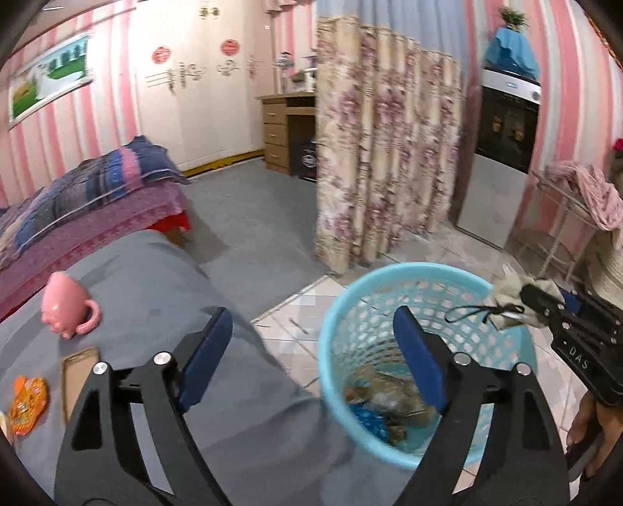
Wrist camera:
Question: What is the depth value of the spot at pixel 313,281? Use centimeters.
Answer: 99.8 centimeters

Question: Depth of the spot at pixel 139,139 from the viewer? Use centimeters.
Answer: 179.7 centimeters

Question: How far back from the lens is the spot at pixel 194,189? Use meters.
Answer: 1.926 meters

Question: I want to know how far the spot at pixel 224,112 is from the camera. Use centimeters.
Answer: 217.4 centimeters

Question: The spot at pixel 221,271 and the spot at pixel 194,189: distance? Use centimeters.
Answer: 124.1 centimeters

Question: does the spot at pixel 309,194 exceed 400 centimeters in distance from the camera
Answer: nope

